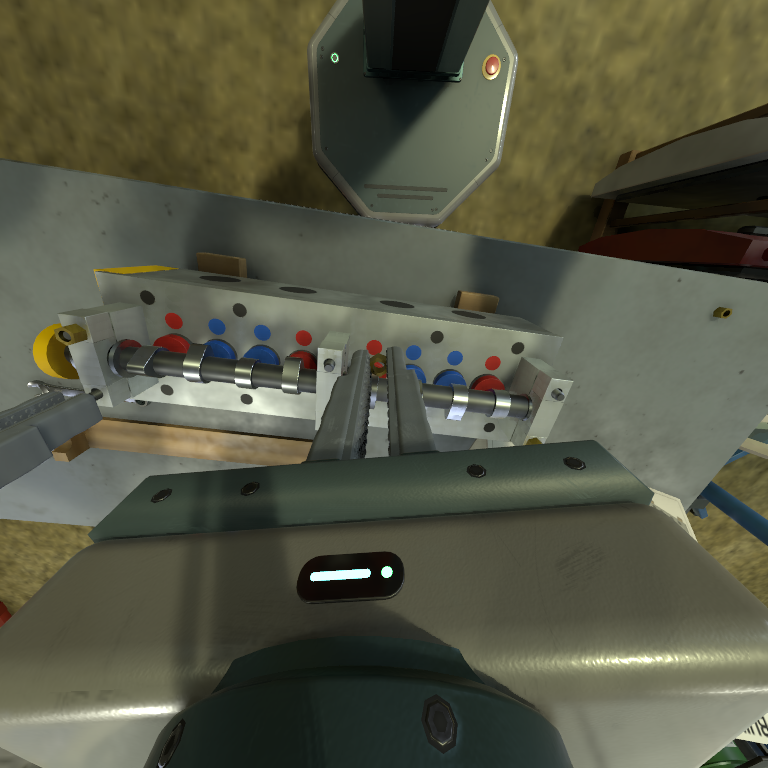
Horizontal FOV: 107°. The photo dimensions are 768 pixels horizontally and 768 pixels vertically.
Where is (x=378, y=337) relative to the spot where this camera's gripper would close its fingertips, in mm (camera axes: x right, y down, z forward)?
(-2, -31, 69)

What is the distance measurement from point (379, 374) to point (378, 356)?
1.3 centimetres

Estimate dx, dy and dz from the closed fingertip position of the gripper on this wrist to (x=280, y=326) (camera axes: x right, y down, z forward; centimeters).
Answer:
(-9.7, -4.0, 6.4)

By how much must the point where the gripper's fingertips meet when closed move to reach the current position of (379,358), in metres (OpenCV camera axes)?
(0.000, -0.003, -0.010)

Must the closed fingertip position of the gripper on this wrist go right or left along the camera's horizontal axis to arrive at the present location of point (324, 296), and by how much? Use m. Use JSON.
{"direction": "left", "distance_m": 0.060}

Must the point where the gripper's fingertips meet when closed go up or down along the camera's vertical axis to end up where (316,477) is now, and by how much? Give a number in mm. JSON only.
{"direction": "down", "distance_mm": 40}

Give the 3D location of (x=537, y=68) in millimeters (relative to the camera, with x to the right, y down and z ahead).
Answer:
(500, -1029, 916)

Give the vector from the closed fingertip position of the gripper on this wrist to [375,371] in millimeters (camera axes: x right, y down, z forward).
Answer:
(-3, 6, -5)

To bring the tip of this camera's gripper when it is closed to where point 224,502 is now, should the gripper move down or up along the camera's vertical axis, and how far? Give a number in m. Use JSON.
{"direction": "down", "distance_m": 0.045}

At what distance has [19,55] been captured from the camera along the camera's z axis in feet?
2.93

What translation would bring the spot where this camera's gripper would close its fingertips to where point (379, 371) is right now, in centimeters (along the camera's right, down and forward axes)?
(0.0, 0.6, -0.3)

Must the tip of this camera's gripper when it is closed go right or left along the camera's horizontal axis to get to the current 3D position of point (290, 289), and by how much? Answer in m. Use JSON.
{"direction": "left", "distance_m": 0.098}

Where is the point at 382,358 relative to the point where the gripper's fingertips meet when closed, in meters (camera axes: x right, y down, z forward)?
(0.002, -0.003, -0.008)

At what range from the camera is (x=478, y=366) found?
291 millimetres

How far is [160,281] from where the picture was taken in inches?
9.97

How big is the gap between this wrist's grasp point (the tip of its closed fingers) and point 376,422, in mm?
126

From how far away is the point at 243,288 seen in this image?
275 mm

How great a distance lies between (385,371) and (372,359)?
1.3 cm

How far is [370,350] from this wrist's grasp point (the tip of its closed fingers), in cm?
7.7
